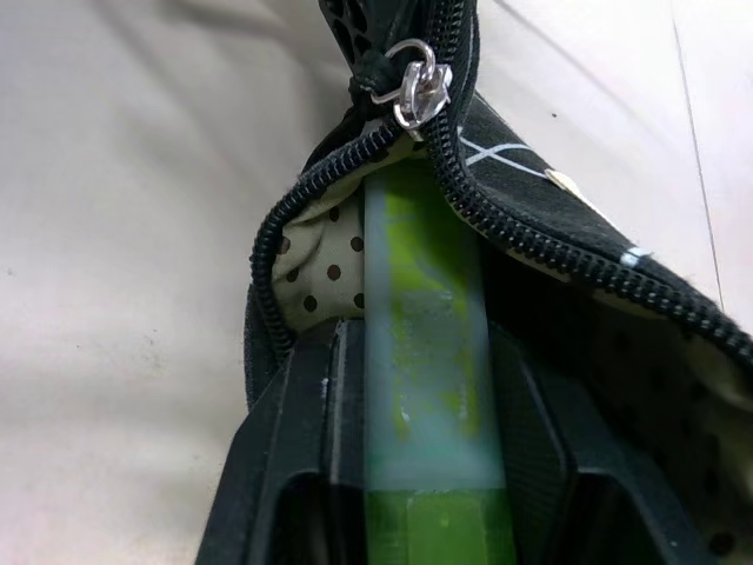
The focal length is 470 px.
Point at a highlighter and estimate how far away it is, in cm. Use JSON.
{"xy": [424, 341], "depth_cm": 7.9}
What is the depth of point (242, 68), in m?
0.17
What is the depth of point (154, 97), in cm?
15.3
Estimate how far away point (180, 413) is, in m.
0.13
